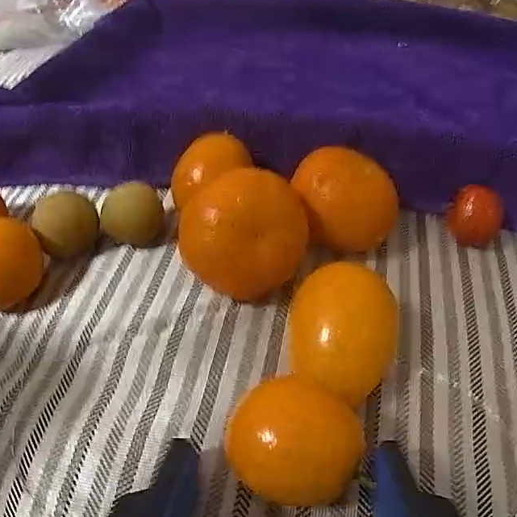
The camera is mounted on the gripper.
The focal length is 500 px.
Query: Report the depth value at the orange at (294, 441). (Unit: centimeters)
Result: 10.8 cm
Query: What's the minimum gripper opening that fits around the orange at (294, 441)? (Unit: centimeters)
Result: 3.1 cm
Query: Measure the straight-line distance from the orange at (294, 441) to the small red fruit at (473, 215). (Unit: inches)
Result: 4.5 in
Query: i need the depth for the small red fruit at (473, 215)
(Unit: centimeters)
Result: 17.2 cm
